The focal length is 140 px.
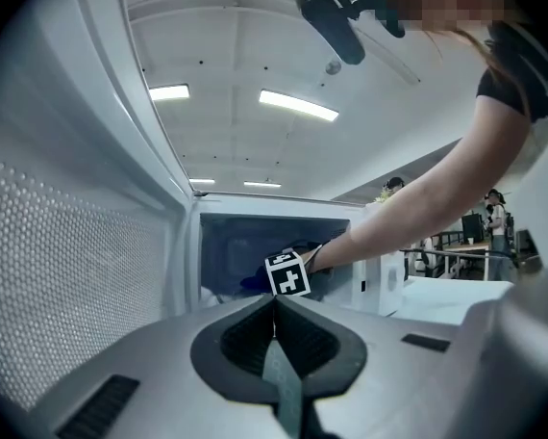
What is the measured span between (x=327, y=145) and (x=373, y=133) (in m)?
1.382

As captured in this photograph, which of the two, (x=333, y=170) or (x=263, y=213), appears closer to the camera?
(x=263, y=213)

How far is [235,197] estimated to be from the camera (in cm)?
22.8

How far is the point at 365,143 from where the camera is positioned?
8.982 ft

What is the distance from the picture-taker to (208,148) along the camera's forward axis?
3.905 metres

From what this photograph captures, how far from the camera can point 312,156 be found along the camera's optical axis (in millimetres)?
4221

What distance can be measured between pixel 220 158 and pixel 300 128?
271.0 cm

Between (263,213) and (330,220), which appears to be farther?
(330,220)

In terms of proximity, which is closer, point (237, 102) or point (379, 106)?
point (379, 106)

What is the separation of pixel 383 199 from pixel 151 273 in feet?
1.761

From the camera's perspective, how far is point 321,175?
4.419m

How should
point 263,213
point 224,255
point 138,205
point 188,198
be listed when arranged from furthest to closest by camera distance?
point 224,255, point 263,213, point 188,198, point 138,205

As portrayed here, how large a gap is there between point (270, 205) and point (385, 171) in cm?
321.8

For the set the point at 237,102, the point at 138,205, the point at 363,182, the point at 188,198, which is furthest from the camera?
the point at 363,182

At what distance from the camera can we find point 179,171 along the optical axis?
5.13 inches

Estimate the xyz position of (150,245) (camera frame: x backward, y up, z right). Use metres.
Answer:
(-0.099, -0.021, -0.104)

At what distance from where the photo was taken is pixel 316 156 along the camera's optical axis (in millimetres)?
4211

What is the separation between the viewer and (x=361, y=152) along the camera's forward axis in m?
2.925

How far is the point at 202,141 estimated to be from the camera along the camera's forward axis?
3547 mm

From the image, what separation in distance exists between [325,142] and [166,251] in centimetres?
429.6

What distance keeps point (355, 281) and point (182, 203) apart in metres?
0.323

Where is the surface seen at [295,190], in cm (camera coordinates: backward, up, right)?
(-576.9, 118.7, 87.1)

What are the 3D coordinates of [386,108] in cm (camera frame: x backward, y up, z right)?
(-190.5, 206.6, 207.5)
